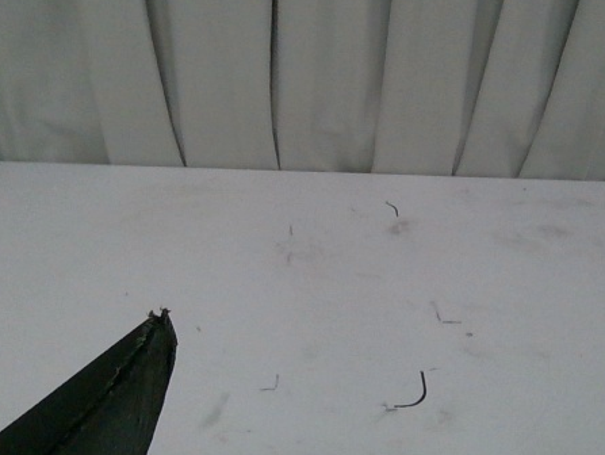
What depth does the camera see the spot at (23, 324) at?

48.0 centimeters

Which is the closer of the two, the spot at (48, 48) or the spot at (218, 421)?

the spot at (218, 421)

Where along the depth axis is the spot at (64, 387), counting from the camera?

8.1 centimeters

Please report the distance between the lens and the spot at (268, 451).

37.1 centimeters

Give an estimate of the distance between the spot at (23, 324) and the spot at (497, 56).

54.1 centimeters

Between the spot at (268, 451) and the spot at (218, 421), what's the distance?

4.4 centimeters

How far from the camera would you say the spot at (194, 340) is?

46.0 centimeters

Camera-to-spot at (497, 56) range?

58.1 centimeters

